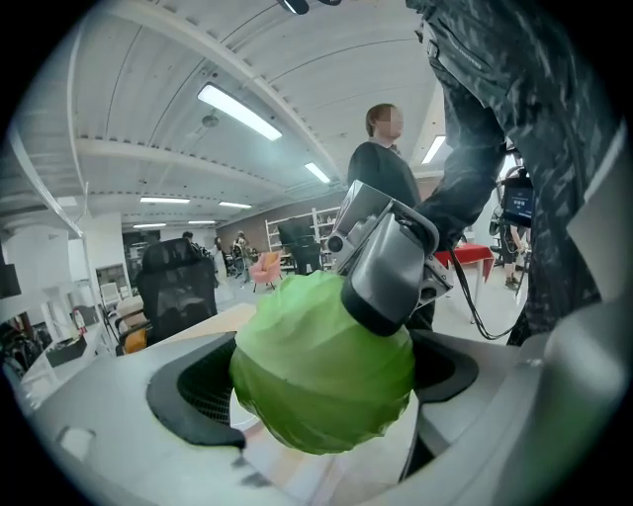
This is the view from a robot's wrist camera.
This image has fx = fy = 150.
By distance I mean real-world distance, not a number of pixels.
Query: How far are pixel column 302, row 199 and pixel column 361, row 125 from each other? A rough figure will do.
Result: Approx. 3.1 meters.
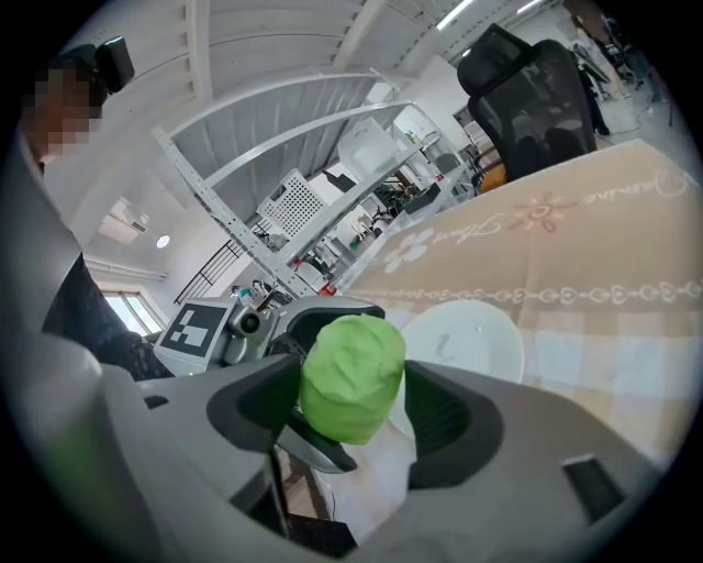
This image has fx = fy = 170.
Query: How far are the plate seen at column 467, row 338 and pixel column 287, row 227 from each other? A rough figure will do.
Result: Approx. 0.7 meters.
